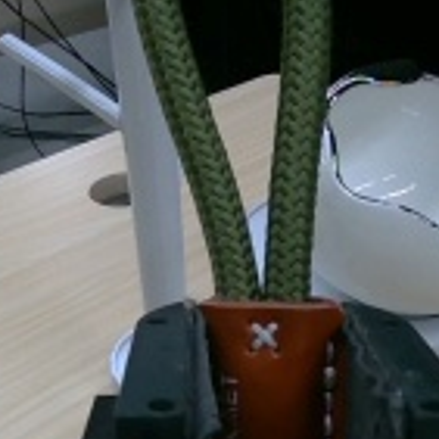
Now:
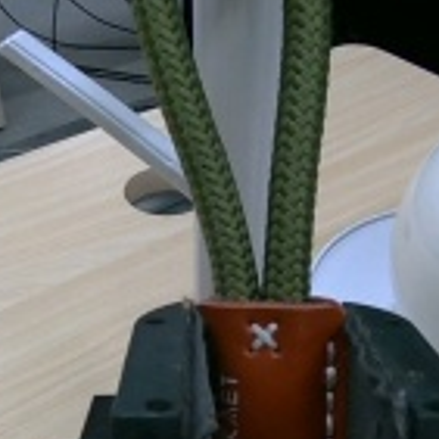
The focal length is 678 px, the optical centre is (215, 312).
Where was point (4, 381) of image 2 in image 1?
[3, 323]
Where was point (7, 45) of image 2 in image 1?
out of view
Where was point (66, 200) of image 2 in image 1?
[42, 201]
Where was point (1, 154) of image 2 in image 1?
out of view
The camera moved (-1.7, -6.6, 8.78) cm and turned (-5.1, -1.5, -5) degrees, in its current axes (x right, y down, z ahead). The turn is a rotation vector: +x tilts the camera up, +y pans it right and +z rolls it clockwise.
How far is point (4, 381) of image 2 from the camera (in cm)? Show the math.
In image 1: (3, 323)
Lens distortion: small
With the camera's turn undone = (3, 323) rotated by (5.1, 1.5, 5) degrees = (24, 245)
Disparity in y = 245 - 381 = -136 px
Pixels from centre = 245 - 312 = -67 px
Depth = (focal length * move down - pixels from centre * move ahead) / disparity = (678 * (-6.6) - (-67) * 8.78) / (-136) = (-4474.8 - (-588.26)) / (-136) = -3886.54 / (-136) = 28.6 cm
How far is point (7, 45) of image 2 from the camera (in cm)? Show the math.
In image 1: out of view, so can't triangulate
Depth by eye: about 14.2 cm
